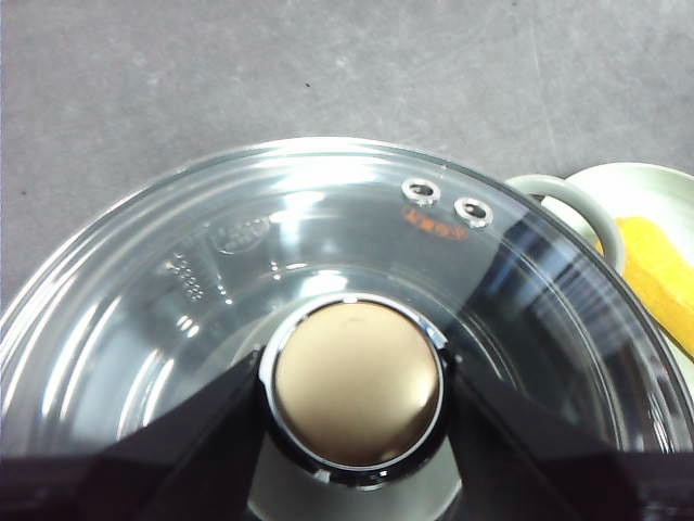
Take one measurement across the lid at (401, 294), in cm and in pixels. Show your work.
True size ≈ 19.7 cm
Edge pixels: (17, 297), (629, 293)
Apparent size = √((629 − 17)² + (297 − 293)²) = 612 px
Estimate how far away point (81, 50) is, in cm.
41.2
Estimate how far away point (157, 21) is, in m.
0.434
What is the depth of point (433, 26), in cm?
45.9
